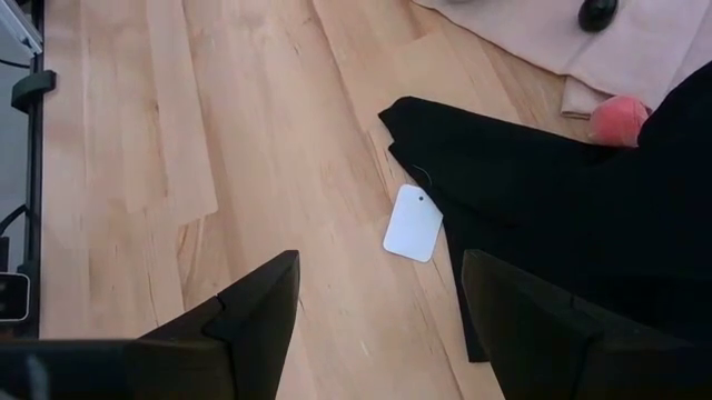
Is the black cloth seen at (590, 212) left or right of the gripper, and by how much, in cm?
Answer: 14.1 cm to the right
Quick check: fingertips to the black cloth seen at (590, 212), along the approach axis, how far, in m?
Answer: 0.118 m
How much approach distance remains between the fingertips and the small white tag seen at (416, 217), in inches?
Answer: 5.8 in
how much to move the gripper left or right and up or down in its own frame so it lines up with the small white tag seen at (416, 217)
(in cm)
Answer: 3.5 cm to the right, then 4.6 cm down
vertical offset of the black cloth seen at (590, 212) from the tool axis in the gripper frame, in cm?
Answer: 3.1 cm down
